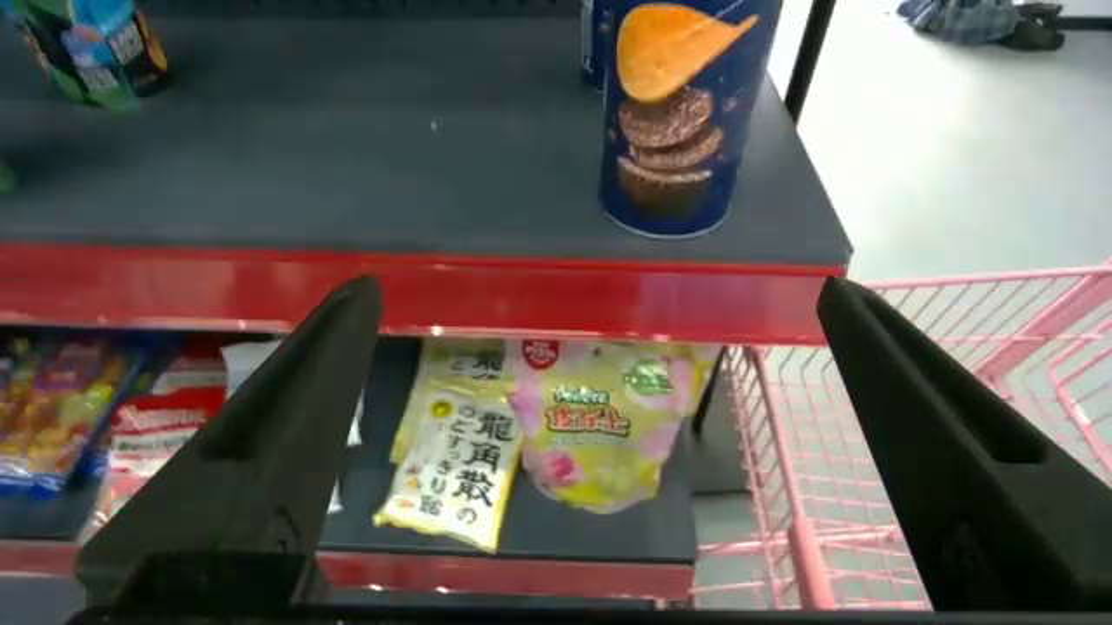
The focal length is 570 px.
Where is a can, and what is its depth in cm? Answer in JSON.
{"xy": [688, 51], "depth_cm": 20.1}
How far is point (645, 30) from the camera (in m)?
0.20
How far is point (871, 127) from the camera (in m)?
2.22
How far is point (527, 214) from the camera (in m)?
0.28
